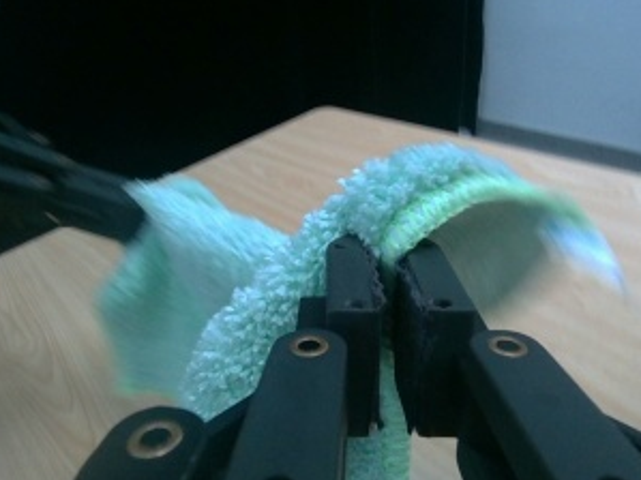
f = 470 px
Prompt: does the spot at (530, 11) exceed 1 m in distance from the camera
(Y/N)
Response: Y

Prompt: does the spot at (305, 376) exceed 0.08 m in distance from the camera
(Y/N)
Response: N

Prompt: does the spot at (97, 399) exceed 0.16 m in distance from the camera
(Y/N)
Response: Y

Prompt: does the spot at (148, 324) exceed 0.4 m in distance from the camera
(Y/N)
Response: N

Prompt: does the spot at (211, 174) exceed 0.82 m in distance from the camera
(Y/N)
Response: N

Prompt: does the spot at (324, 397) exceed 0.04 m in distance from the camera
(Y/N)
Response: Y

